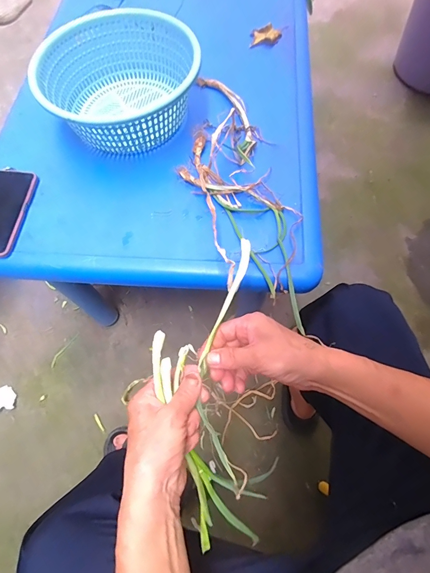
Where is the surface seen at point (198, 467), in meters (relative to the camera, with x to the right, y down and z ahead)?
(-0.017, 0.184, 0.343)

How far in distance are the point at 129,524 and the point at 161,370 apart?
0.127 m

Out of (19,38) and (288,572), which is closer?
(288,572)

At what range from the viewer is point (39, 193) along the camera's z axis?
1.876ft

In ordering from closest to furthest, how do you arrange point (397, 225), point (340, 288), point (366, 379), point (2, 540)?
point (366, 379)
point (340, 288)
point (2, 540)
point (397, 225)

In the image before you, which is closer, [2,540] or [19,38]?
[2,540]

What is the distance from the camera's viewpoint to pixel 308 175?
1.888ft

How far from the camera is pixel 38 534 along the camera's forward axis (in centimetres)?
40.6

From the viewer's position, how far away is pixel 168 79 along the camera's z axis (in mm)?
642

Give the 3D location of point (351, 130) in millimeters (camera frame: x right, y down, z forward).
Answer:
(499, -568, 1228)

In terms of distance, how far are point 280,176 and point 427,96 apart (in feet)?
3.743

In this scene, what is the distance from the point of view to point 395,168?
1.154 metres

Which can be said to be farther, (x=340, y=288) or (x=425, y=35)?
(x=425, y=35)

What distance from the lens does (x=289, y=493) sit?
781 mm

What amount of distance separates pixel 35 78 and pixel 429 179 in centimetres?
117.1

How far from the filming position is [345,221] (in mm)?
1079

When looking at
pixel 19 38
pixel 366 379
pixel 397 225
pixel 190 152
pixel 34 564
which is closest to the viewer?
pixel 366 379

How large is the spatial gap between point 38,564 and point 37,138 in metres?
0.646

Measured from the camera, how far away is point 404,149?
1.173 m

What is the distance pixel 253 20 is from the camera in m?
0.739

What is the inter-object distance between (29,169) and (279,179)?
1.414ft

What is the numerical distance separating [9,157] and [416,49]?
53.91 inches

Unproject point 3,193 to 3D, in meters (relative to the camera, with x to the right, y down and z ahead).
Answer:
(-0.354, -0.156, 0.563)
